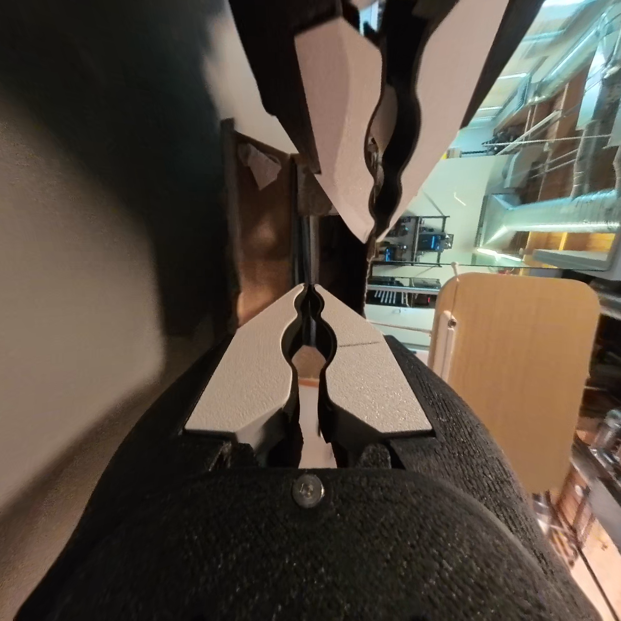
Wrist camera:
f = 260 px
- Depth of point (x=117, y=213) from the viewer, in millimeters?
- 84mm
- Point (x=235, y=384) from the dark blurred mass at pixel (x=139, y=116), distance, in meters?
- 0.093m
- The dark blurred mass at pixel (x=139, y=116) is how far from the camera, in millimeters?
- 86mm
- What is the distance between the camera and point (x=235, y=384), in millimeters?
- 77mm
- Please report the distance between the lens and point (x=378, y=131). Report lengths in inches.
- 5.0in
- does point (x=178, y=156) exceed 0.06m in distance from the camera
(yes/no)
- yes
